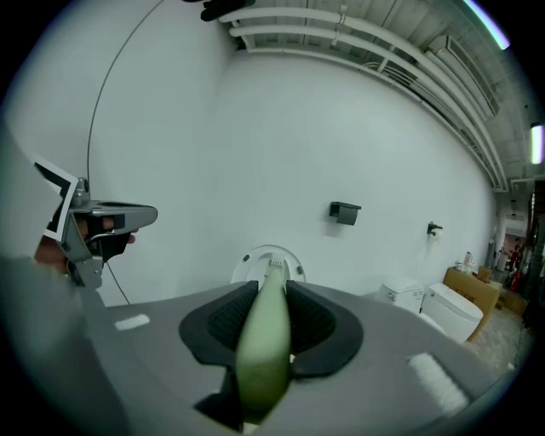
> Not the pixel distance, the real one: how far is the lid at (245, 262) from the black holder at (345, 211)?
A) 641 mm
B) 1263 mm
A
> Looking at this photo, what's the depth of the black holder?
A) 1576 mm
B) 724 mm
B
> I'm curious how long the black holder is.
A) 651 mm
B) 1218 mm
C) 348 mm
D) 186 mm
D
